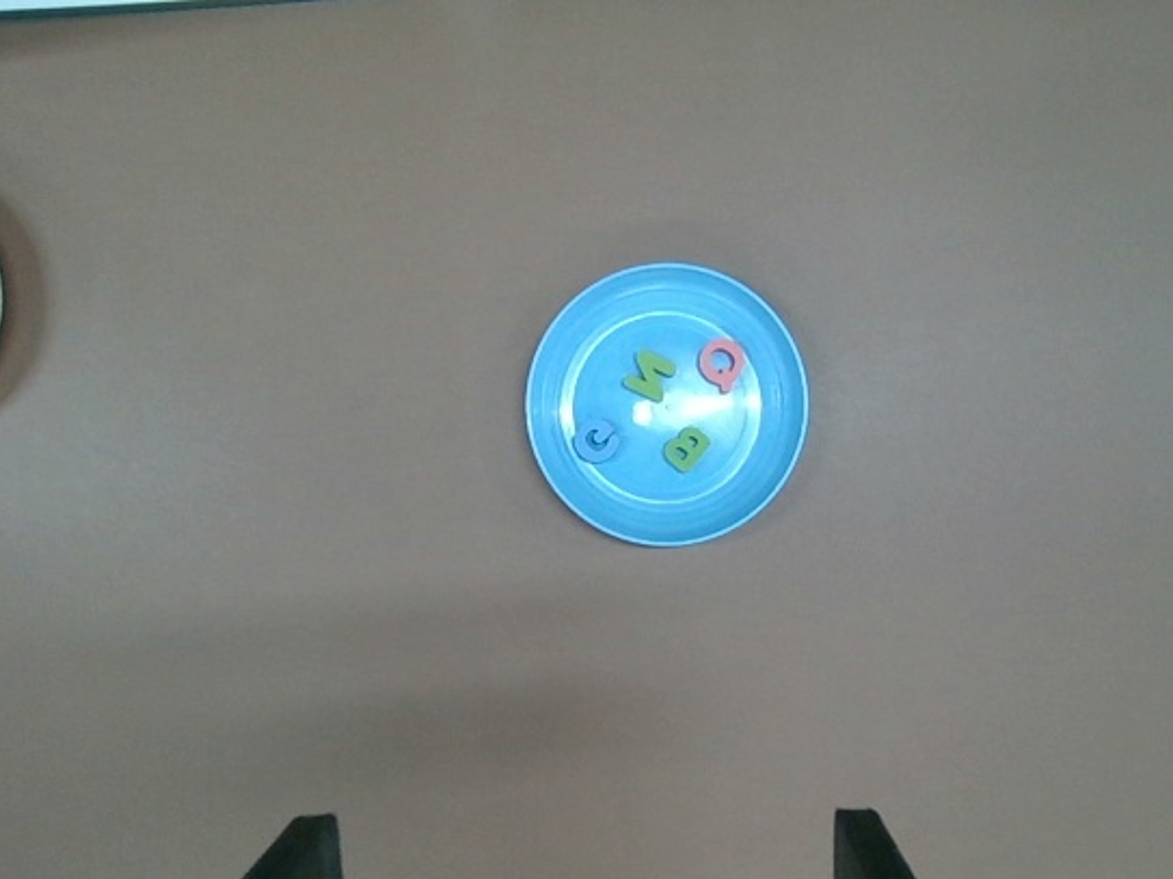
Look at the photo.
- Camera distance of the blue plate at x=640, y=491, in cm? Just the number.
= 60.8
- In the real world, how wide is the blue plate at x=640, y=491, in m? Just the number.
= 0.198
